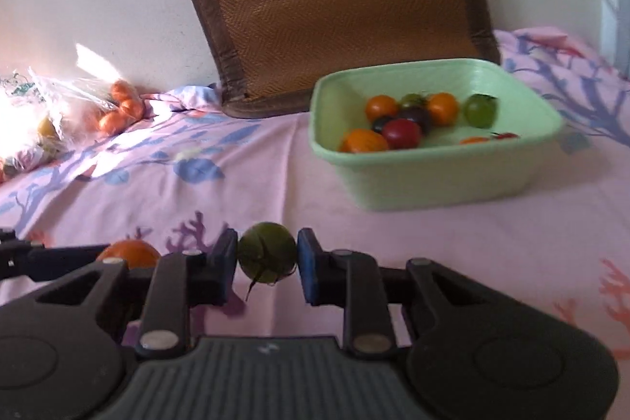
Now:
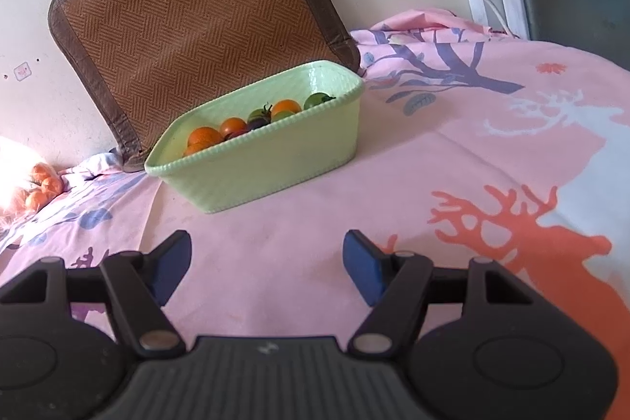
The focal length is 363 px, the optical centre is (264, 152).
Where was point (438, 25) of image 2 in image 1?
[574, 51]
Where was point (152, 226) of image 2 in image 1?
[288, 209]
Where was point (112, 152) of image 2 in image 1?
[211, 87]
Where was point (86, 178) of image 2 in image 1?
[175, 109]
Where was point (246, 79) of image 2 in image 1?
[381, 47]
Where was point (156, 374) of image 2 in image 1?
on the gripper
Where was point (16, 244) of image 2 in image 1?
[87, 176]
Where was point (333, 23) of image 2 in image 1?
[481, 16]
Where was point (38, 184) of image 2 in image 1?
[116, 105]
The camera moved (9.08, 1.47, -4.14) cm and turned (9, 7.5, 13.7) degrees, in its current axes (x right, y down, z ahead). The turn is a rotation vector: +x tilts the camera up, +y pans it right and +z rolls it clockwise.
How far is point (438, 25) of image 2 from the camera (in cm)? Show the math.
Match in image 1: (574, 51)
Lens distortion: too large to triangulate
Depth by eye ≈ 48.1 cm
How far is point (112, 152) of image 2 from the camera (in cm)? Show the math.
Match in image 1: (211, 87)
Lens distortion: too large to triangulate
Depth by eye ≈ 53.8 cm
